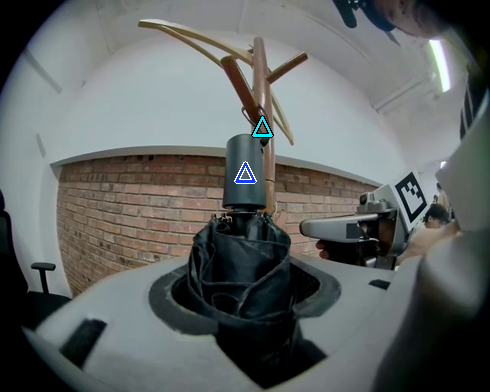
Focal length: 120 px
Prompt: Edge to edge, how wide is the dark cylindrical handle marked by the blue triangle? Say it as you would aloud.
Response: three centimetres

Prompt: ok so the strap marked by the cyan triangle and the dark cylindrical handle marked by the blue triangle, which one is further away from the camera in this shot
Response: the strap

